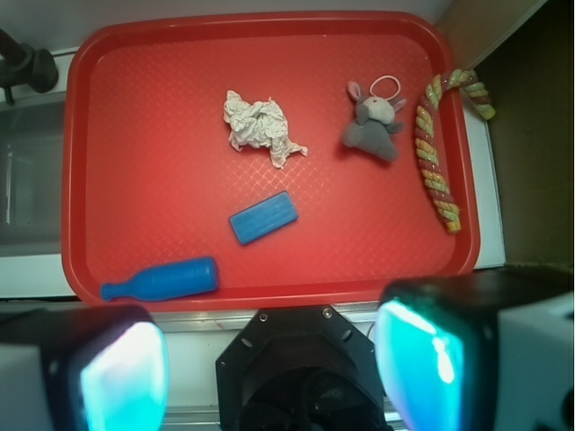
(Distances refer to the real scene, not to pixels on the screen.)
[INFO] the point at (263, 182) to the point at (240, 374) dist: 178 millimeters
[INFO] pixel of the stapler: not visible
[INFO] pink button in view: no
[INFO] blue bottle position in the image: (165, 279)
